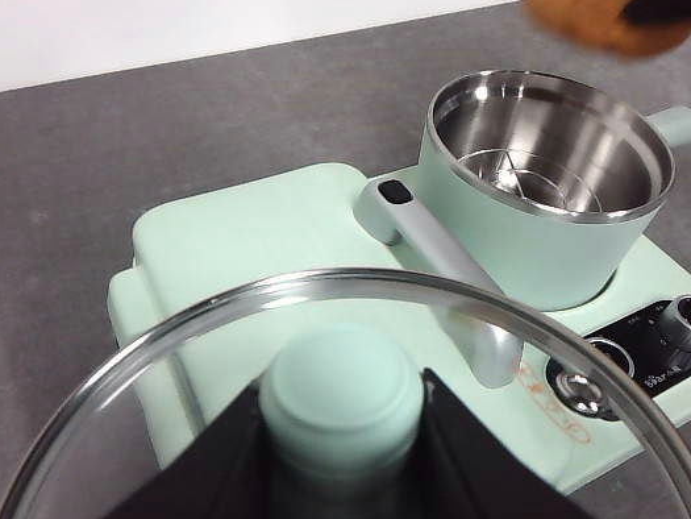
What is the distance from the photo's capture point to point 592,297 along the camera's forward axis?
0.41m

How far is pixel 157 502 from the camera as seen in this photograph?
0.254 ft

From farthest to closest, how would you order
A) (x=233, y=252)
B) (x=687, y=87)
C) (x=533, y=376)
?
1. (x=687, y=87)
2. (x=233, y=252)
3. (x=533, y=376)

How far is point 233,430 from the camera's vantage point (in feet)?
0.31

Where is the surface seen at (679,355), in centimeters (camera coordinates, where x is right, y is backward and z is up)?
(21.1, -38.1, -6.0)

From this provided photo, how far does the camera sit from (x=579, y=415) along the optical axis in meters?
0.32

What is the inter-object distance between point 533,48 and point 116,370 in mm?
739

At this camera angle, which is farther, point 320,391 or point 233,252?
point 233,252

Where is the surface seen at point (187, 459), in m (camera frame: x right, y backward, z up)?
(-0.023, -0.088, -0.029)

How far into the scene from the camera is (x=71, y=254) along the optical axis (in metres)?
0.46

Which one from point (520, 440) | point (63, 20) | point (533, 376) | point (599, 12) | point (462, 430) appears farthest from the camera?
point (63, 20)

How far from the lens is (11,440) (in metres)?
0.36

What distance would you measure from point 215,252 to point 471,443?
0.29 metres

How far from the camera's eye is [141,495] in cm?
7.9

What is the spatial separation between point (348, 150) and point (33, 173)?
0.28 m

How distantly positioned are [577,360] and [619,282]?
282 millimetres

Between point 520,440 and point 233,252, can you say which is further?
point 233,252

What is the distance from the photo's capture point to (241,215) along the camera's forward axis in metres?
0.39

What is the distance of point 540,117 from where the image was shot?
17.76 inches

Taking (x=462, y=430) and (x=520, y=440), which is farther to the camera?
(x=520, y=440)

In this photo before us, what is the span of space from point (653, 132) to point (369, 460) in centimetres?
39.0

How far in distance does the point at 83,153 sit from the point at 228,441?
0.52 metres

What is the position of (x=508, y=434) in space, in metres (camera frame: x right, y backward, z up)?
(0.080, -0.297, -0.086)
